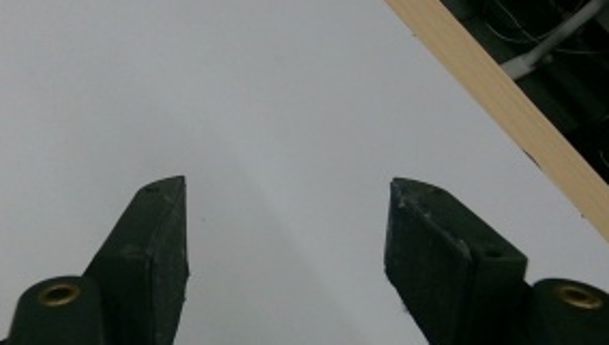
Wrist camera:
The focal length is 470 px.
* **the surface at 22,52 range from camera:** 26.2 cm
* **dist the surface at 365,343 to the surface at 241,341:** 7.3 cm
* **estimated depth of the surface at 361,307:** 27.5 cm
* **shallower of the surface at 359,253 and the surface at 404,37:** the surface at 359,253
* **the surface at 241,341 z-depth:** 23.8 cm
